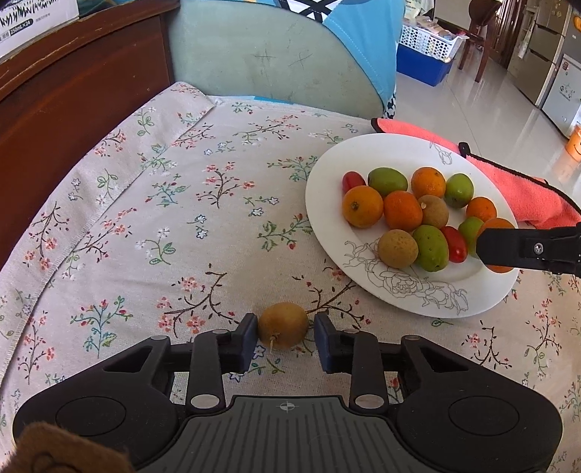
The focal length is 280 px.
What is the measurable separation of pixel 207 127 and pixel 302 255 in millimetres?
226

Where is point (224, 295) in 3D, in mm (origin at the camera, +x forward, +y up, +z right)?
(183, -39, -45)

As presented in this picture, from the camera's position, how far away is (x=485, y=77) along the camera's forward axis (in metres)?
1.947

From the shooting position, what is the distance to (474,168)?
0.257 m

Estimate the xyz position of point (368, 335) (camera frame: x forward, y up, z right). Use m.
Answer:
(0.096, -0.036, 0.029)

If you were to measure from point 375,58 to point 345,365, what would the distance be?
1.140 ft

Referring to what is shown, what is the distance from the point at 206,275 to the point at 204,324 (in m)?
0.036

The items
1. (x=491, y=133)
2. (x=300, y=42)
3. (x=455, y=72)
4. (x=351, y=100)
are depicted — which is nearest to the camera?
(x=300, y=42)

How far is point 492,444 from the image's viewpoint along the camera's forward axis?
0.035 meters

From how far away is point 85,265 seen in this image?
193mm

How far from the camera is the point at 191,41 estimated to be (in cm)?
32.2

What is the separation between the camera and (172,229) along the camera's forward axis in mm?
216

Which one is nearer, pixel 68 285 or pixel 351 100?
pixel 68 285

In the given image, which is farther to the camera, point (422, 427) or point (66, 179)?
point (66, 179)

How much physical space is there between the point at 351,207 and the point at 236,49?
294 mm

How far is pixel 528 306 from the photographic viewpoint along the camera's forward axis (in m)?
0.184

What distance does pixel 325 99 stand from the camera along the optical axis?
0.357m
